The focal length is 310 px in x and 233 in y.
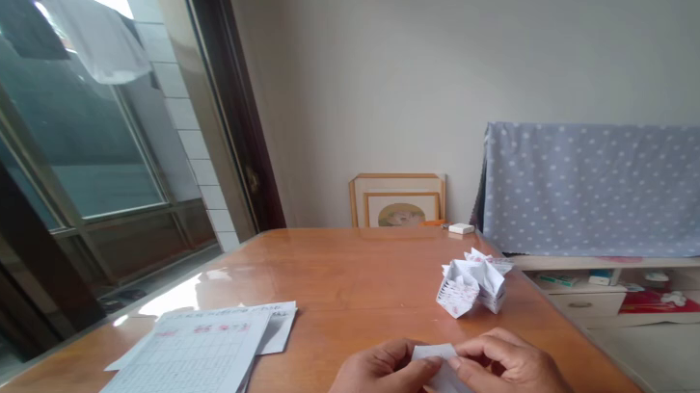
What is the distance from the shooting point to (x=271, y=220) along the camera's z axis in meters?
1.597

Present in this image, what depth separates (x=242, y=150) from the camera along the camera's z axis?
1.450 metres

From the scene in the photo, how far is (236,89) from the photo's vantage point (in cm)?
140.8

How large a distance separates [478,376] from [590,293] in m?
1.540

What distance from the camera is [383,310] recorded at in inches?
20.41

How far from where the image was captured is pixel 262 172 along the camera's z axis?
1.541 m

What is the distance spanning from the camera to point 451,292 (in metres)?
0.466

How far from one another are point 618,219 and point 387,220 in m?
1.190

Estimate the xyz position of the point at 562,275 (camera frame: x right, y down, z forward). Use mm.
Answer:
(1143, 533, 1383)

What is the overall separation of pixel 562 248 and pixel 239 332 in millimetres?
1537

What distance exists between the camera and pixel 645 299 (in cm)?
138.0

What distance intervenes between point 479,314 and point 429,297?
0.110m

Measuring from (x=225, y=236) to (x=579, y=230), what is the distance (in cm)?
177.1

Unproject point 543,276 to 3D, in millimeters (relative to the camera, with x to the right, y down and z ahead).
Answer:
(1043, 546, 1415)

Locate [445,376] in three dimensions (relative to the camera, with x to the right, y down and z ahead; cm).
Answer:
(8.5, 22.4, 23.6)

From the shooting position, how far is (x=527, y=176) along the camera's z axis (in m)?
1.328

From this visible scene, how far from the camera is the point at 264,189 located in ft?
5.077

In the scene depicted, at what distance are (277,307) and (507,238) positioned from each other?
4.003 ft
